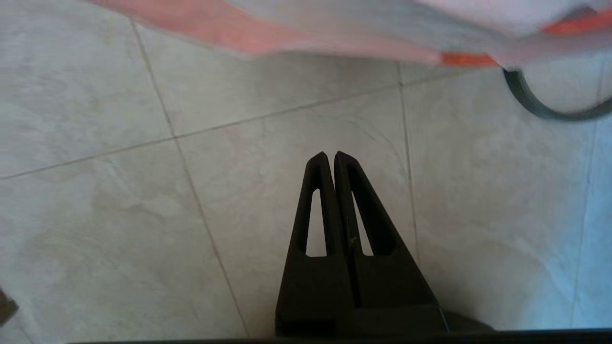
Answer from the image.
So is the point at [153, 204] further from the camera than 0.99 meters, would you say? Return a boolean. false
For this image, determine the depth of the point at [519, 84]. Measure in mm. Estimated at 432 millimeters.
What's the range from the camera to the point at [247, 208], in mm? 447 millimeters or so.
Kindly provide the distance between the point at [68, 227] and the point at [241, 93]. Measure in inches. The distance is about 11.9 inches.
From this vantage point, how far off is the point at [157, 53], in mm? The depth is 366 millimeters.
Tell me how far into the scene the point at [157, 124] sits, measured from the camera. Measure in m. Roughly 0.394 meters from the viewpoint.
